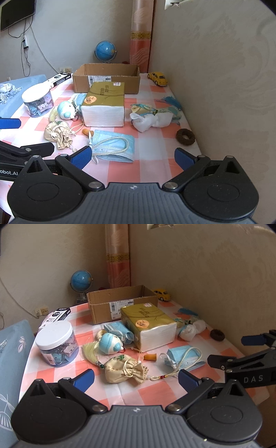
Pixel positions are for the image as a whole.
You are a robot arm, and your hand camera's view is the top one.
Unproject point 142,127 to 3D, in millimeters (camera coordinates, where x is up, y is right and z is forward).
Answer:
(-20, 19, 276)

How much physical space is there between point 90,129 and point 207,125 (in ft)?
0.870

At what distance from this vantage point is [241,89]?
0.492 ft

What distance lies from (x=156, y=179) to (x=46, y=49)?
1.644m

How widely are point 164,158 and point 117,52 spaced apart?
4.198 feet

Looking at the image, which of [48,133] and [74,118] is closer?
[48,133]

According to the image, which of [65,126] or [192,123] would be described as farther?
[192,123]

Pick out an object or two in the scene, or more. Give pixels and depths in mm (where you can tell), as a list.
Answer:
- globe [105,51]: 1030 mm
- ring [185,136]
- gold-topped tissue pack [103,105]: 261 mm
- toy car [157,78]: 488 mm
- cardboard box [106,80]
- pale blue face mask [113,145]: 219 mm

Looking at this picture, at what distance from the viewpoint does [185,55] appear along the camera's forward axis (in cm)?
34.3

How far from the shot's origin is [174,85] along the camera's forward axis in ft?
1.452

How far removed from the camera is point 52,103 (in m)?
0.343

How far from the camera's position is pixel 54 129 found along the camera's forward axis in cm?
22.8

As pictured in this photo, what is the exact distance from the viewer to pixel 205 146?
9.86 inches

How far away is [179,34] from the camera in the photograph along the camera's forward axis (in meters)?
0.369

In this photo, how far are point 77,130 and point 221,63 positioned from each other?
0.343 meters

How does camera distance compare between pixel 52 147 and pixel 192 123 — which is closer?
pixel 52 147

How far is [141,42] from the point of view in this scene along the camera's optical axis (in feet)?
2.695

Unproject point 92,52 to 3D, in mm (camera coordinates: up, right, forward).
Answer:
(705, -445, 1199)
